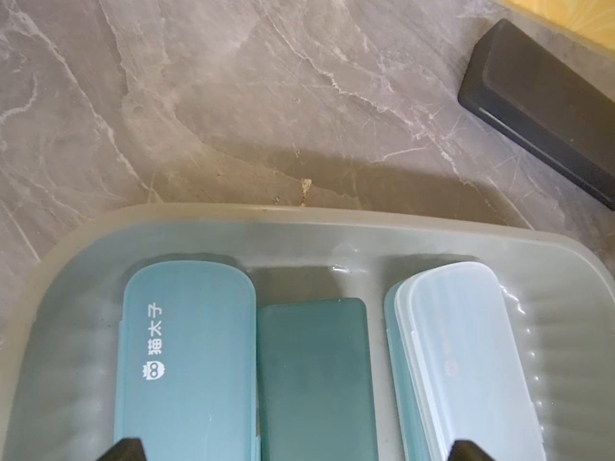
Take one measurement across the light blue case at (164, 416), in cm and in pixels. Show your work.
Physical span ≈ 7.5 cm
Endpoints: (115, 416), (255, 416)
Apparent span = 255 − 115 = 140 px
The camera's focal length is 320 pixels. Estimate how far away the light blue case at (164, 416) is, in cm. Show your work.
Depth = focal length × physical span / apparent span = 320 × 7.5 / 140 = 17.1 cm
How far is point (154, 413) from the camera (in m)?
0.17
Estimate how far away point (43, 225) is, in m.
0.19
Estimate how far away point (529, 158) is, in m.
0.30
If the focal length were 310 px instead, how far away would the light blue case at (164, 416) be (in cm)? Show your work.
Depth = focal length × physical span / apparent span = 310 × 7.5 / 140 = 16.6 cm
